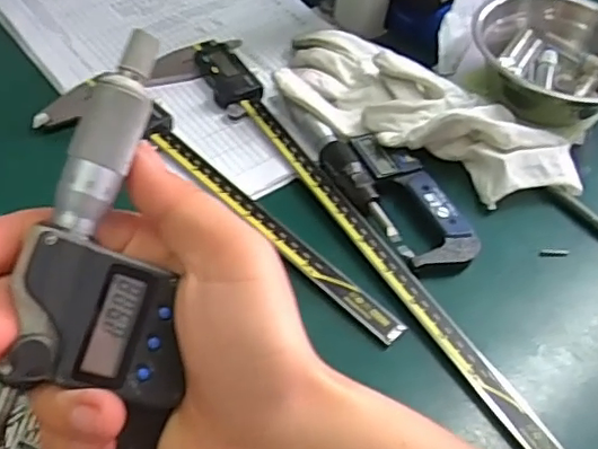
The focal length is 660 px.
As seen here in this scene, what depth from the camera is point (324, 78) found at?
46.9 centimetres

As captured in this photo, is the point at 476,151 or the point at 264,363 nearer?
the point at 264,363

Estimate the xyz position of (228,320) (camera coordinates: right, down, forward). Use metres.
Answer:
(-0.020, 0.028, 0.187)

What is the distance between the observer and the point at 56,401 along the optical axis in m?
0.185

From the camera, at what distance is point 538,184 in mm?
427

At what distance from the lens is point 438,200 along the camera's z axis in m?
0.416

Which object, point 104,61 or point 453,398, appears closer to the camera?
point 453,398

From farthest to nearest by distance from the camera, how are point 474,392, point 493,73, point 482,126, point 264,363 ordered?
1. point 493,73
2. point 482,126
3. point 474,392
4. point 264,363

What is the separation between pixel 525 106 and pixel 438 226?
0.412ft

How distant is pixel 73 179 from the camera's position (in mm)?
192

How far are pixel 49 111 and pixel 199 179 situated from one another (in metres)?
0.115

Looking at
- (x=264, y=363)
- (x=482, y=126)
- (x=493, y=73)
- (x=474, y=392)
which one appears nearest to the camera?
(x=264, y=363)

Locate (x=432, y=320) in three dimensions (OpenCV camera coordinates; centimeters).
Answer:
(7.4, 5.4, 36.8)

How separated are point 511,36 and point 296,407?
1.319 ft

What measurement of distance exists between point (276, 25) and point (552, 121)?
220mm

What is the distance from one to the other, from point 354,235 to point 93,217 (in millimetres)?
227

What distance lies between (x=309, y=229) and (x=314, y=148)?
0.058m

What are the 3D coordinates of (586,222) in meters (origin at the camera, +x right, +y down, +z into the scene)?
(0.183, -0.001, 0.425)

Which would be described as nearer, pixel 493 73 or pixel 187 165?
pixel 187 165

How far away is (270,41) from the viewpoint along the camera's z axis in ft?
1.692

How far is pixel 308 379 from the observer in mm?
189

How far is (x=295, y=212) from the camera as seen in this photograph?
0.424 metres

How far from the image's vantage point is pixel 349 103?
456 millimetres
